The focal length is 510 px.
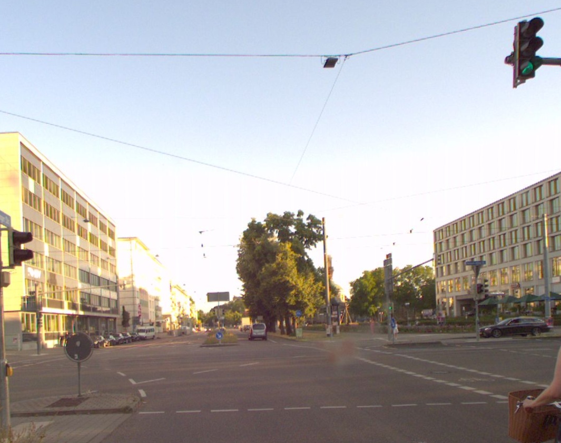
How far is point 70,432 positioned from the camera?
275 inches

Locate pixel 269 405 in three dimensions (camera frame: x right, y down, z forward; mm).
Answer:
(-222, 3627, 9854)

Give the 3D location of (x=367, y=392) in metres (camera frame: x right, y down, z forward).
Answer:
(1.95, 3.84, 11.45)

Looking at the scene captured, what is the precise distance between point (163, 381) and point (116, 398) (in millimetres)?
4163

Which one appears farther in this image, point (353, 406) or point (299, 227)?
point (299, 227)

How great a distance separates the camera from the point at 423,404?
32.0ft

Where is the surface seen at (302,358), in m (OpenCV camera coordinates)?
(0.86, 5.75, 21.40)

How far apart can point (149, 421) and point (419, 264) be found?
32.9 m

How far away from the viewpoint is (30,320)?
5282 cm

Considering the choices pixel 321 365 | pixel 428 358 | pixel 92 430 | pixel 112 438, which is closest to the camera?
pixel 112 438

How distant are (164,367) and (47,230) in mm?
48145

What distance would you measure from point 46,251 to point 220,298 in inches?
1037

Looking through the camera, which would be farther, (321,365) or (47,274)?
(47,274)

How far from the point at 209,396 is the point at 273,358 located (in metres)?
11.2

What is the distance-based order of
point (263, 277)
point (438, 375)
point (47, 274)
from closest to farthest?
point (438, 375)
point (47, 274)
point (263, 277)

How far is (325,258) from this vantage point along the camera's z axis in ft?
176

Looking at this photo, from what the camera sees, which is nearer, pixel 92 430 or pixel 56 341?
pixel 92 430

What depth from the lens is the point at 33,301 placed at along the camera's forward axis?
142 ft

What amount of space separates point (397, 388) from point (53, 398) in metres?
8.10

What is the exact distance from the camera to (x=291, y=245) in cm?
6456

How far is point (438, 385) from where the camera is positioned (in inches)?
491

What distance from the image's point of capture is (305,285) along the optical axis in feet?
192

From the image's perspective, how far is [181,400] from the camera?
10362 millimetres
